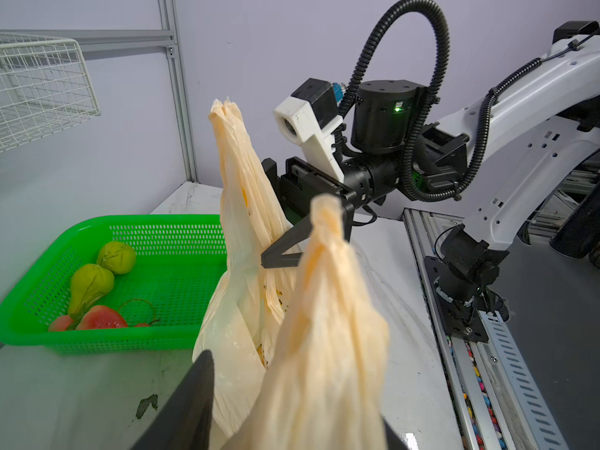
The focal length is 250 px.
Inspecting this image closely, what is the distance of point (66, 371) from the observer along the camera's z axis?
351 millimetres

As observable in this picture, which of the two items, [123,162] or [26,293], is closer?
[26,293]

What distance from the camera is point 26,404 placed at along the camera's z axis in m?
0.31

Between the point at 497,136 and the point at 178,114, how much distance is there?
2.546ft

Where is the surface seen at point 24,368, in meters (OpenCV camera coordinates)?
(-0.423, 0.206, 0.343)

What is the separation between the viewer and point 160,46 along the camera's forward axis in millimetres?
625

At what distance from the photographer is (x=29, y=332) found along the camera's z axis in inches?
12.94

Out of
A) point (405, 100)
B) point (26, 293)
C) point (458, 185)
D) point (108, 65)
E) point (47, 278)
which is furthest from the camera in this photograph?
point (108, 65)

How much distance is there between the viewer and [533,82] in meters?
0.30

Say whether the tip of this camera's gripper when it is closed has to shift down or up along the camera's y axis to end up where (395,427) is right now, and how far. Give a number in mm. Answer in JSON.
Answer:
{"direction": "down", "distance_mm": 215}

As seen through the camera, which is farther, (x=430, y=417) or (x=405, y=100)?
(x=430, y=417)

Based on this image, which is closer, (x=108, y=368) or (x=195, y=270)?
(x=108, y=368)

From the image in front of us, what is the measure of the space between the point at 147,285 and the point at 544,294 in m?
0.85

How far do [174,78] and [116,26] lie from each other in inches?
8.03

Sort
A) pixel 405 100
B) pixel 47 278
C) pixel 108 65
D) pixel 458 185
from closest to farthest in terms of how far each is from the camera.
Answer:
1. pixel 405 100
2. pixel 458 185
3. pixel 47 278
4. pixel 108 65

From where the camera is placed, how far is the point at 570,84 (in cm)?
30.3

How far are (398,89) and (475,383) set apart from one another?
44.8 cm

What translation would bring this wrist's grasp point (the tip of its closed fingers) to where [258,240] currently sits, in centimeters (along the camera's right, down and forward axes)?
(-2.5, -3.8, 12.2)

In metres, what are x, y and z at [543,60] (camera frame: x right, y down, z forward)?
(0.266, -0.170, 0.310)

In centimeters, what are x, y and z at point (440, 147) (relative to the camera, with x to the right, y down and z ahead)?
(15.9, -8.3, 31.1)

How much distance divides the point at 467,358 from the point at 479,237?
0.644 feet

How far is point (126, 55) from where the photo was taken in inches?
20.83

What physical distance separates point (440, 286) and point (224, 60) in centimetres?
74.9

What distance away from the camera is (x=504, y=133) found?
1.036 feet

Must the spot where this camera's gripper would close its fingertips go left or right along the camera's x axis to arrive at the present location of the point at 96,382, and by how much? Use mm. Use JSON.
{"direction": "left", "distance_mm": 293}

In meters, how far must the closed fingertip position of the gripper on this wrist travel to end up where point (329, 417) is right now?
0.04

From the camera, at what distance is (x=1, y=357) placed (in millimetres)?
348
